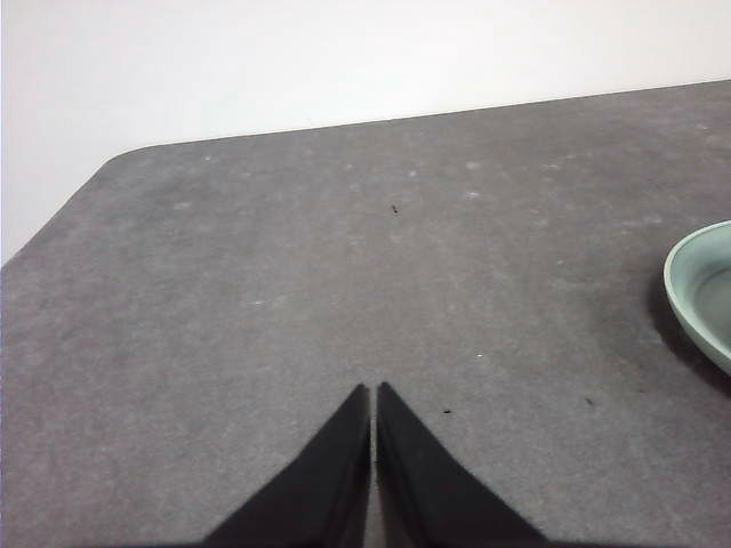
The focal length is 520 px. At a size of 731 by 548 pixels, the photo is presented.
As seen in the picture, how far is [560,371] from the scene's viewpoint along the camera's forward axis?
0.945 feet

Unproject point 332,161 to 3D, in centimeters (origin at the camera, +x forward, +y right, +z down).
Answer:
(59.4, -4.7, -13.0)

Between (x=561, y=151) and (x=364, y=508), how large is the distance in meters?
0.521

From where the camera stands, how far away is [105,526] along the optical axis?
232mm

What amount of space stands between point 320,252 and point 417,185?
14.8cm

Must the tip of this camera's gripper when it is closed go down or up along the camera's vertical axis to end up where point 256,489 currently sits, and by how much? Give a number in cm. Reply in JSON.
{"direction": "down", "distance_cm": 7.0}

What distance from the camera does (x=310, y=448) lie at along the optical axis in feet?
0.298

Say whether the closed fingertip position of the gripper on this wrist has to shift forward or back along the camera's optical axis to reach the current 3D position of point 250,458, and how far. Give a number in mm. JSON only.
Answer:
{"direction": "forward", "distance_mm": 134}

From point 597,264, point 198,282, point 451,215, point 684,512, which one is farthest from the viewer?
point 451,215

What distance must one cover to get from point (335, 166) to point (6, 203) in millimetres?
484

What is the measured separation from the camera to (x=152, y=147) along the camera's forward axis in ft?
2.285

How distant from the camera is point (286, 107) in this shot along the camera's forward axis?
683mm

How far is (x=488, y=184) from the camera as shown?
50.5 centimetres

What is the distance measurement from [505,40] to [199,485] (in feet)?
2.060

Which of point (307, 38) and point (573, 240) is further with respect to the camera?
point (307, 38)

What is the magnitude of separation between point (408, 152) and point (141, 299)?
34.0 cm

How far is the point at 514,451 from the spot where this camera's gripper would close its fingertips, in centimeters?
15.1

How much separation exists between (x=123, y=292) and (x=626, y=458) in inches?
13.71

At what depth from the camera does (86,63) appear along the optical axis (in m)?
0.638

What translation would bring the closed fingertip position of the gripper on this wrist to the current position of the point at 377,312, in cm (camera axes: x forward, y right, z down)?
(22.4, 0.1, -0.4)

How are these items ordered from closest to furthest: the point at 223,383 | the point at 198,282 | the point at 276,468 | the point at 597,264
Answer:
the point at 276,468, the point at 223,383, the point at 597,264, the point at 198,282

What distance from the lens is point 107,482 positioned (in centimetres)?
25.2

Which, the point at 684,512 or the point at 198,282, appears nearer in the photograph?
the point at 684,512

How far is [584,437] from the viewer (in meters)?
0.250

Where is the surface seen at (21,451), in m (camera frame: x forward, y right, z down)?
(0.272, -0.185, 0.093)

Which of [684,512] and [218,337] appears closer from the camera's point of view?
[684,512]

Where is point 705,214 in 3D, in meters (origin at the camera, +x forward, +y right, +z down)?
(0.418, 0.266, -0.049)
